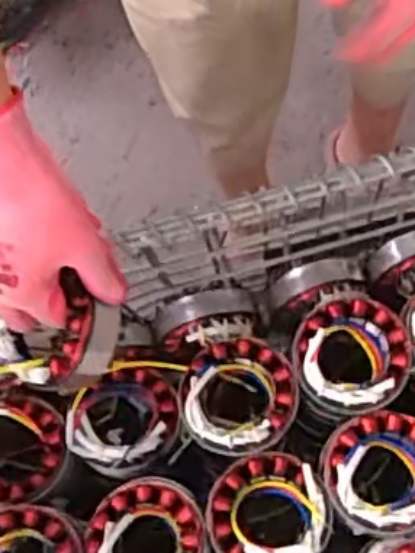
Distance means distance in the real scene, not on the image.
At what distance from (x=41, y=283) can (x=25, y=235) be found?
0.097 feet

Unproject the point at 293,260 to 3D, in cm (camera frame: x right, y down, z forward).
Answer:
(7.3, -1.3, 69.8)

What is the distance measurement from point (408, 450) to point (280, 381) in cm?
10.7

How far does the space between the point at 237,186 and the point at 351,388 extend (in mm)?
432

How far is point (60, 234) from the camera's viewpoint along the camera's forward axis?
47.5 centimetres

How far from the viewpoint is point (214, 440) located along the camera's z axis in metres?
0.591

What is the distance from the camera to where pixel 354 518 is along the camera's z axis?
58.4 cm

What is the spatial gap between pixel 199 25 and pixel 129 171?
507 mm

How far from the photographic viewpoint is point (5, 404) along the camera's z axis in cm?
67.9

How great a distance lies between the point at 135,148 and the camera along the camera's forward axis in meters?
1.170

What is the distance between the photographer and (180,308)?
0.687 metres

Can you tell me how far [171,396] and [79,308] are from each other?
6.74 inches

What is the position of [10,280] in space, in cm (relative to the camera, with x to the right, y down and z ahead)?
(-11.0, 0.3, 48.6)

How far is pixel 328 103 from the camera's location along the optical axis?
3.725ft

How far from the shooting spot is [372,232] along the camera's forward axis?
2.277 feet

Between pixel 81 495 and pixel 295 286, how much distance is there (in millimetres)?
241

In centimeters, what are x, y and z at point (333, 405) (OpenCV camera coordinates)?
(9.2, 9.4, 60.1)

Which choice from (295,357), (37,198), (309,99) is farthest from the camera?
(309,99)

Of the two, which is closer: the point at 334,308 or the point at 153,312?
the point at 334,308

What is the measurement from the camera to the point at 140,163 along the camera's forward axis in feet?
3.815

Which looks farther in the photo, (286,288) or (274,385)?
(286,288)

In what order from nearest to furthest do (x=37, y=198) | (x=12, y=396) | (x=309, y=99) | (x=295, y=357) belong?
(x=37, y=198) < (x=295, y=357) < (x=12, y=396) < (x=309, y=99)
